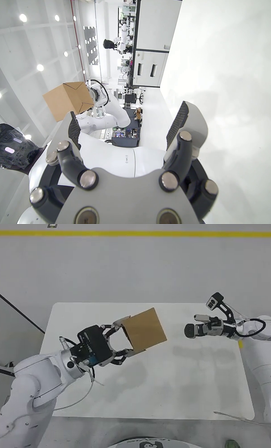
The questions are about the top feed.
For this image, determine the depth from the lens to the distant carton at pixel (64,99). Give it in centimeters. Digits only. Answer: 25
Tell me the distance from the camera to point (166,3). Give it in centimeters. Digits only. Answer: 70
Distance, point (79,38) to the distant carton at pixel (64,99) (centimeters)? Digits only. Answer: 689
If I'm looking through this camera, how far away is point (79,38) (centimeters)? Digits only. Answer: 525
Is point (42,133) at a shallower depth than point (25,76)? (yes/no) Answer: No
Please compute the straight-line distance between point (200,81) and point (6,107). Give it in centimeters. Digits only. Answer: 471
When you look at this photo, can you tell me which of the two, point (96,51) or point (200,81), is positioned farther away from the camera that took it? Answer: point (96,51)
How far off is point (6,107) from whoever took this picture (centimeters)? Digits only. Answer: 279
